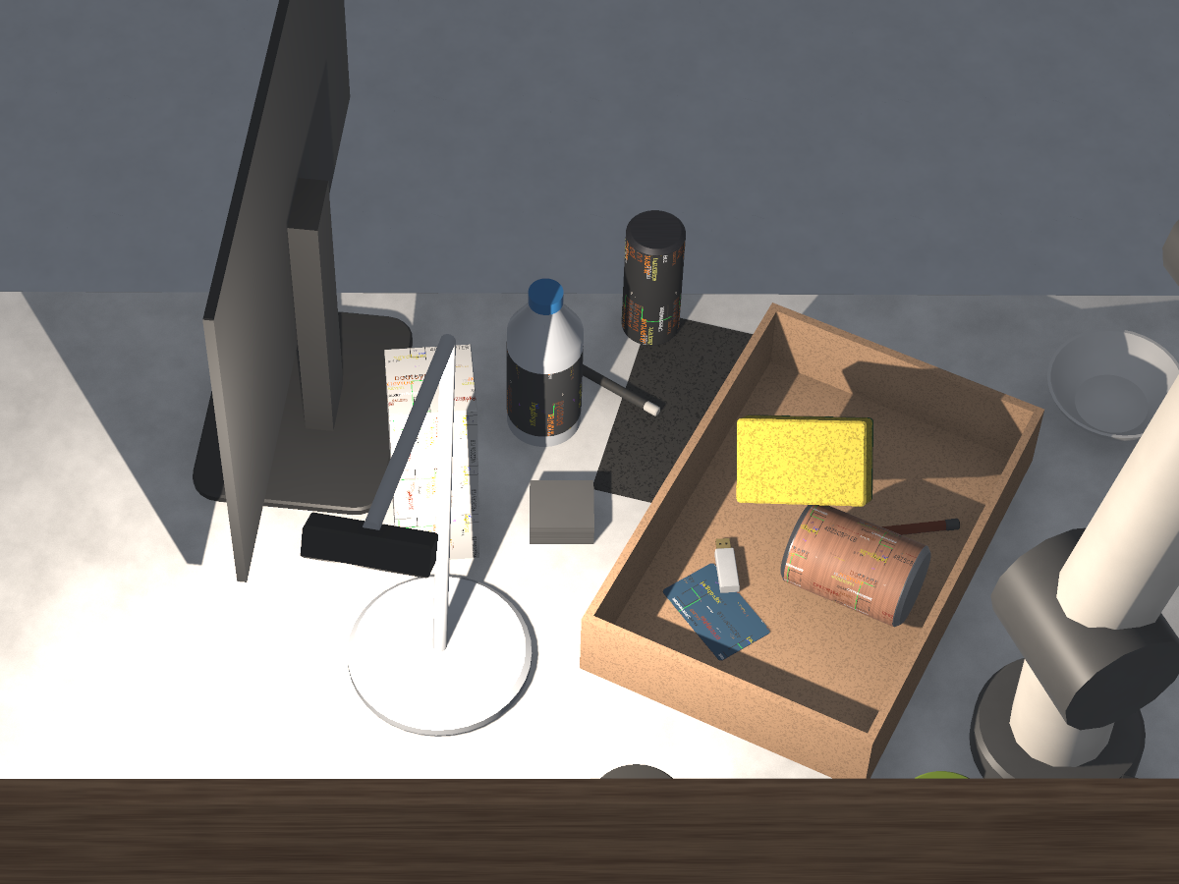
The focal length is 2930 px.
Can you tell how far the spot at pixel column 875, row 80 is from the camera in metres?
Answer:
Depth: 3.94 m.
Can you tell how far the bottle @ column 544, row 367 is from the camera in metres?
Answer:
Depth: 2.51 m.
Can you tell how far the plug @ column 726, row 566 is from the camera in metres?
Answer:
Depth: 2.51 m.
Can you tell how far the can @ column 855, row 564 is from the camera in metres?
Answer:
Depth: 2.45 m.
